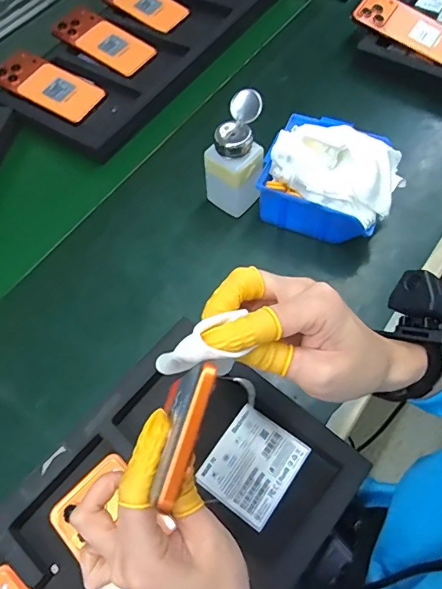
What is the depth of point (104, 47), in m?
0.696
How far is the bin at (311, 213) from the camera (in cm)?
50.8
